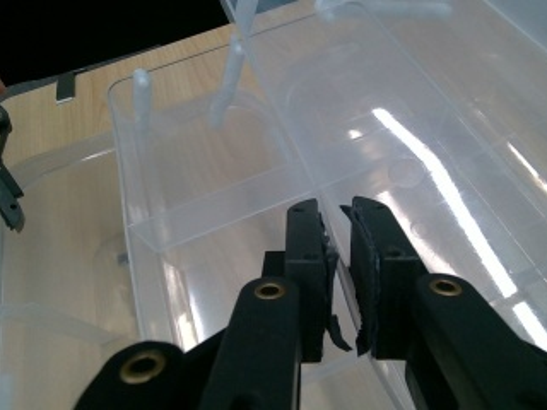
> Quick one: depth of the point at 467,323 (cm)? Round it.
6 cm
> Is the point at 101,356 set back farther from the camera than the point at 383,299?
yes
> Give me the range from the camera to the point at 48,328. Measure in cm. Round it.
29 cm
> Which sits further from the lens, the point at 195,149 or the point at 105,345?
the point at 195,149
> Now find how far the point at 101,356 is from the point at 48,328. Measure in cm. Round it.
4 cm
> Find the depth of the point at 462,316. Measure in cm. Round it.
6 cm
